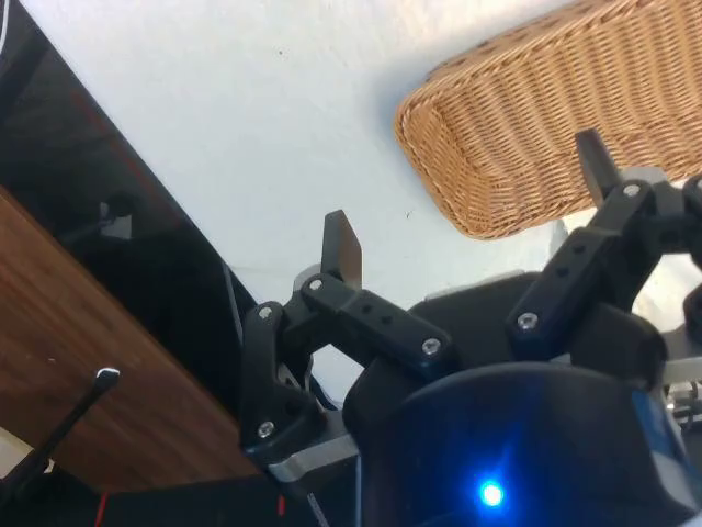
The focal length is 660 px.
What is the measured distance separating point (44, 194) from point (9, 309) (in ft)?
2.212

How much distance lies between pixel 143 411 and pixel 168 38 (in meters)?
0.735

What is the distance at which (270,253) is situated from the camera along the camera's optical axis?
76.4 centimetres

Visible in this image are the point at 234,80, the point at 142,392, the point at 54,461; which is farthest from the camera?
the point at 54,461

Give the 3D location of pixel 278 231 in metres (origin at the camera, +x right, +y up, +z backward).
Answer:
(-0.083, 0.049, -0.736)

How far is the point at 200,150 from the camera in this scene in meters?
0.654

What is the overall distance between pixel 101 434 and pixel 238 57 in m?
0.854

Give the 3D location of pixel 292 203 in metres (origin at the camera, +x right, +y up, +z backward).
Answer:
(-0.065, 0.076, -0.703)

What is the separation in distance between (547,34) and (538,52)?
65mm

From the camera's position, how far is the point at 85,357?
1007 mm

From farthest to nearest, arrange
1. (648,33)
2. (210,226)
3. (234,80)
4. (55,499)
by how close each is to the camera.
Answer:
(55,499) → (210,226) → (234,80) → (648,33)

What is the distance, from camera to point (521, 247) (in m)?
0.745

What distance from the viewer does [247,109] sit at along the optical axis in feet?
2.019

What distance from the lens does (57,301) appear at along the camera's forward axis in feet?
2.959

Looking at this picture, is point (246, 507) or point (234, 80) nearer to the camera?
point (234, 80)

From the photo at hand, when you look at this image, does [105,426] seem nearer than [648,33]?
No

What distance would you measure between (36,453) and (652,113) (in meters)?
0.937

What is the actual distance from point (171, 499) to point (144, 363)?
488 millimetres

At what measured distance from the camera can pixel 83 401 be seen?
102.9 centimetres

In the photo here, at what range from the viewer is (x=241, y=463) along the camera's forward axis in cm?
127.8

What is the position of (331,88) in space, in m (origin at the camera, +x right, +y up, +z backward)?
(-0.019, 0.166, -0.595)

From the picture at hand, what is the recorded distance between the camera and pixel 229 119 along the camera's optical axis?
2.049ft

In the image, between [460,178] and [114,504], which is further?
[114,504]
